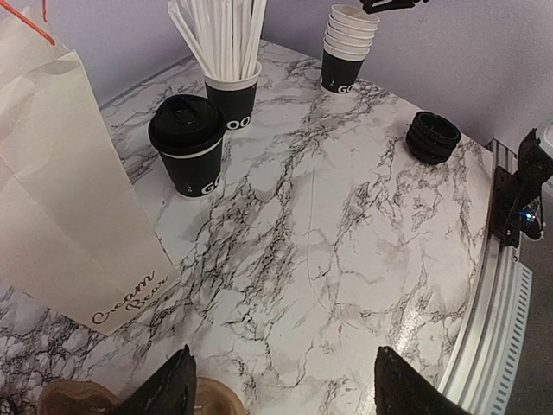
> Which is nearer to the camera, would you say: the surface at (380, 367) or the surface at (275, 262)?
surface at (380, 367)
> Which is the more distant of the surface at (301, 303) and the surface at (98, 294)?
surface at (301, 303)
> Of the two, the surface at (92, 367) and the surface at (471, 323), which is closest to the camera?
surface at (92, 367)
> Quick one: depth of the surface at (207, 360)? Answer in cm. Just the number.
27.0
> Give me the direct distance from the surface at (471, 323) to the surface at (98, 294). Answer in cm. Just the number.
43.1
